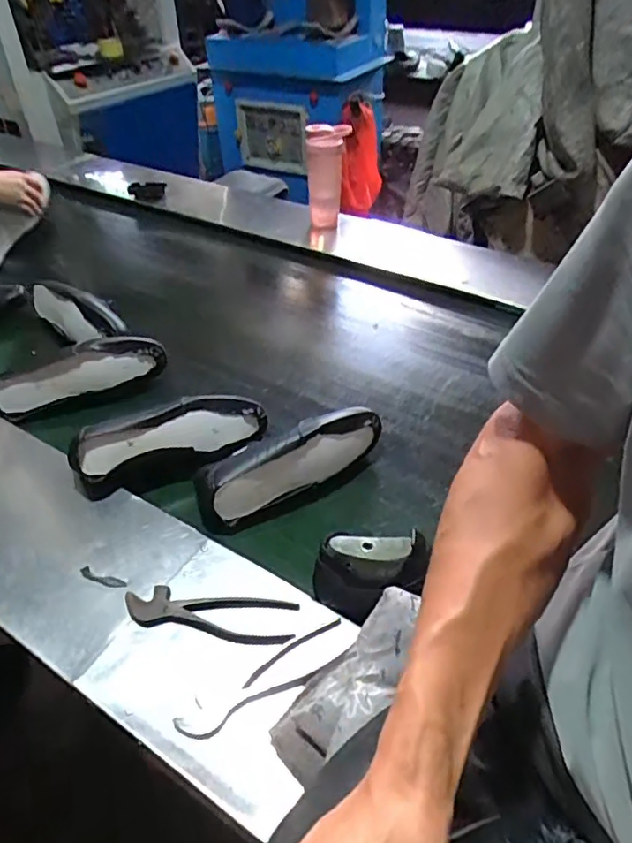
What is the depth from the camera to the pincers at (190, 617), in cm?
65.4
